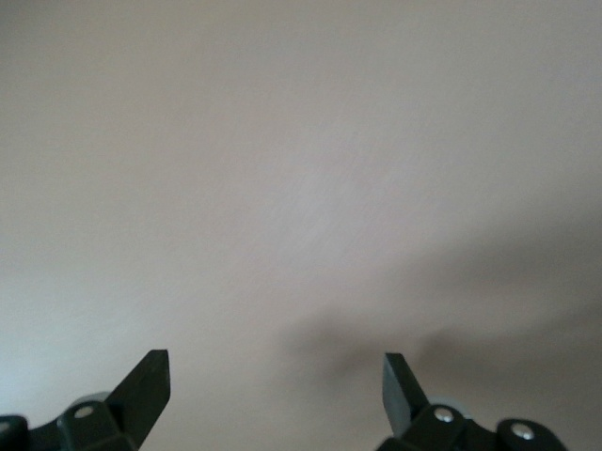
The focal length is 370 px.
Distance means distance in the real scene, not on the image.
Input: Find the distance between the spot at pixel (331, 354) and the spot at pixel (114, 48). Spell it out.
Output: Eleven inches.
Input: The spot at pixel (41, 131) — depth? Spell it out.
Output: Twelve inches.
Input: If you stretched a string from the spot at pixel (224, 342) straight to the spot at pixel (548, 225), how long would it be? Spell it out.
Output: Eight inches.
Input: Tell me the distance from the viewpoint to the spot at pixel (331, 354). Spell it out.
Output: Eight inches.
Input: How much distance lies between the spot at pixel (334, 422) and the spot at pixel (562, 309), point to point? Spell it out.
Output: Five inches.
